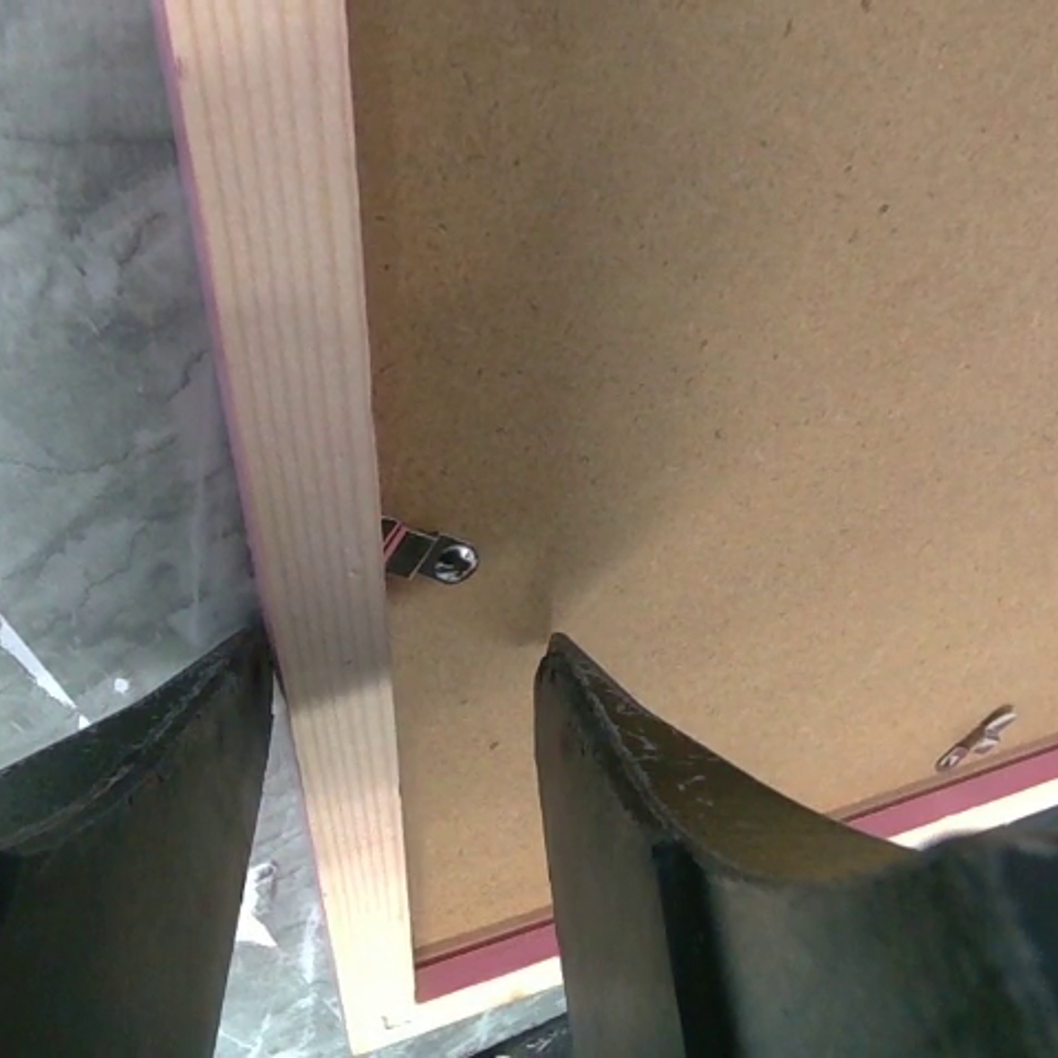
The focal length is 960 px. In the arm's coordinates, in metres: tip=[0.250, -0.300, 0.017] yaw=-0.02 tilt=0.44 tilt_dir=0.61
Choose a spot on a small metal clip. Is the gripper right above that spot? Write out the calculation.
Small metal clip: pixel (433, 556)
Where the gripper would land: (399, 642)
Gap right in the picture ≈ 0.005 m
Gap up in the picture ≈ 0.017 m
Picture right, in the arm's axes = (cos(yaw), sin(yaw)) = (cos(-0.02), sin(-0.02)) = (1.000, -0.020)
Picture up, in the arm's axes = (-sin(yaw), cos(yaw)) = (0.020, 1.000)
Move = gap right × picture right + gap up × picture up = 0.005 × (1.000, -0.020) + 0.017 × (0.020, 1.000) = (0.005, 0.017) m
Target = tip + move = (0.250, -0.300) + (0.005, 0.017) = (0.255, -0.283) m
Distance to move = √(0.005² + 0.017²) = 0.018 m
Lined up (within 0.02 m)? 0.018 < 0.02, so yes
